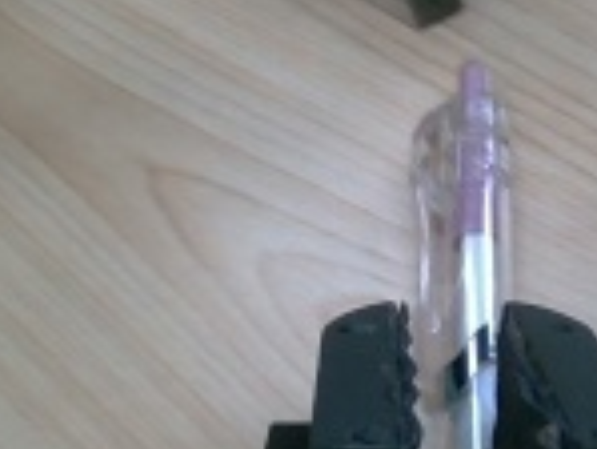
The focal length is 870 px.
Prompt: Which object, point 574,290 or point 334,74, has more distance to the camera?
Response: point 334,74

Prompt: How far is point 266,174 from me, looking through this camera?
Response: 6.2 in

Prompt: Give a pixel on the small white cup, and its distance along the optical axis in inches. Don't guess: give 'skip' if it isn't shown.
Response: skip

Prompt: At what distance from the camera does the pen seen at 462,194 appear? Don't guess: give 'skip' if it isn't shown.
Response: 5.1 in

